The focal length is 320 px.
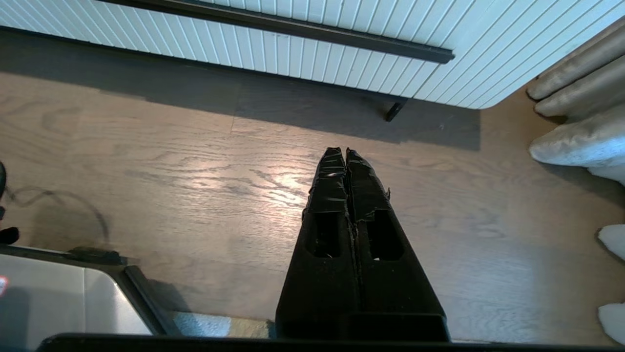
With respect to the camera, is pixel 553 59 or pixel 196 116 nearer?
pixel 553 59

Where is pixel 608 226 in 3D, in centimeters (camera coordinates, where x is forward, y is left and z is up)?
(68.9, -65.7, -11.1)

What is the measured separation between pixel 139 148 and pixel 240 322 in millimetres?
397

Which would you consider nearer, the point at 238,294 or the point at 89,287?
the point at 89,287

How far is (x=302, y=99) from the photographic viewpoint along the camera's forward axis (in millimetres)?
691

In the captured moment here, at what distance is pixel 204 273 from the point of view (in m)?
0.589

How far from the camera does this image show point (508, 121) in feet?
2.399

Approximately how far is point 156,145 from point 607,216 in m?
1.014

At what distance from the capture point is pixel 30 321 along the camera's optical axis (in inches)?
13.39

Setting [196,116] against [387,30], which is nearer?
[387,30]

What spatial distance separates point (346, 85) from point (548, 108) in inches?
20.27

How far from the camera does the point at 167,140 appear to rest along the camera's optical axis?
64.2 centimetres

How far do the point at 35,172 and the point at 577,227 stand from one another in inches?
45.00

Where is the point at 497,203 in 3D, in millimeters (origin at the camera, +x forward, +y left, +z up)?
(682, -404, -59)

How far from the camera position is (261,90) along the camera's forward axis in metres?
0.687

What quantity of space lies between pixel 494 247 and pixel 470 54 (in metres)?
0.421

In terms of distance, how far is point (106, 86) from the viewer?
655 mm

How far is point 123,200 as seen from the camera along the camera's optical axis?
0.607 metres

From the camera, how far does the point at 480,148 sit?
2.320ft

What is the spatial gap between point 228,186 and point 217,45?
26.5cm

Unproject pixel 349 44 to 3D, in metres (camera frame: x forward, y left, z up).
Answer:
(0.438, -0.050, 0.186)
